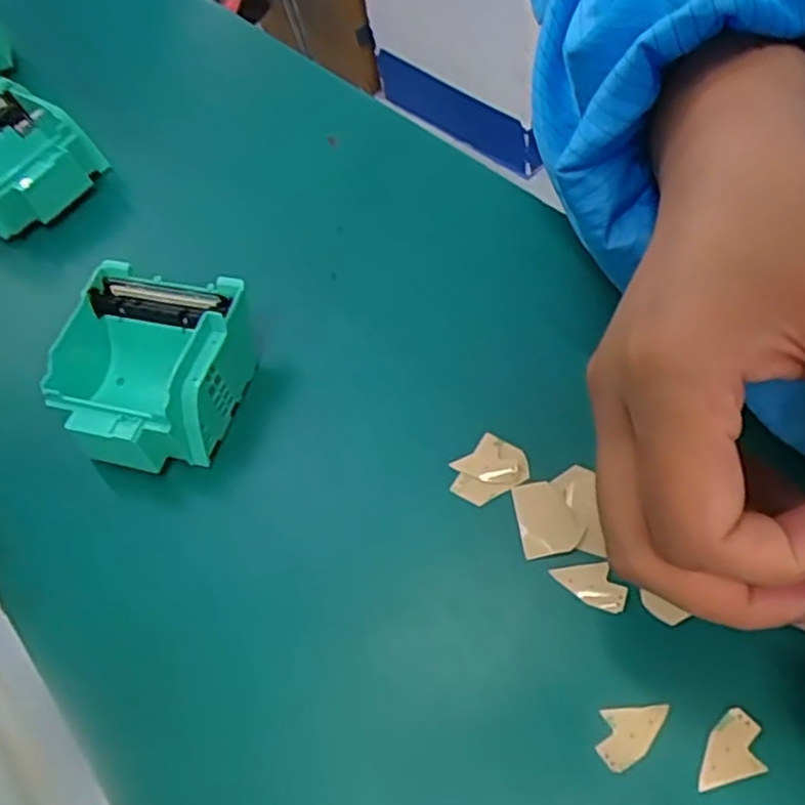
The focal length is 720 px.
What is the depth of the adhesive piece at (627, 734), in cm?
23.0
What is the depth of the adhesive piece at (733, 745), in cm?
22.4
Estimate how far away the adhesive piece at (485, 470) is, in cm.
28.6
